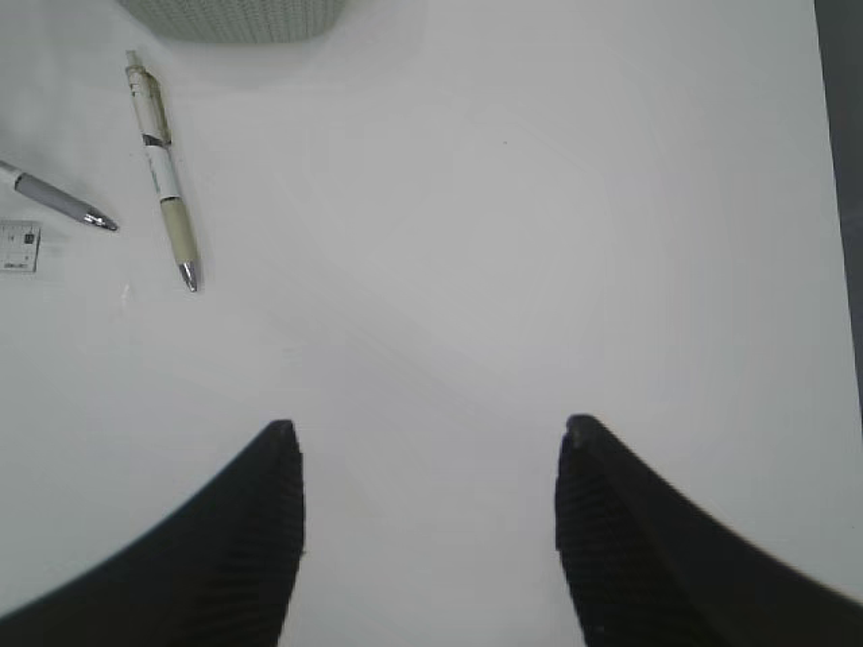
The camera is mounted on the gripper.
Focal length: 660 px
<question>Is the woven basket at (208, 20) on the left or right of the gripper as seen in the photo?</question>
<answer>left</answer>
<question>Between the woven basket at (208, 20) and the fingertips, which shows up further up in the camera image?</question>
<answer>the woven basket at (208, 20)</answer>
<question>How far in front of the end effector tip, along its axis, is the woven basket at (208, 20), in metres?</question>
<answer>around 0.306 metres</answer>
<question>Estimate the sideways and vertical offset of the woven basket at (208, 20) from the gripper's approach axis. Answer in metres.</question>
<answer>left by 0.116 metres, up by 0.060 metres</answer>
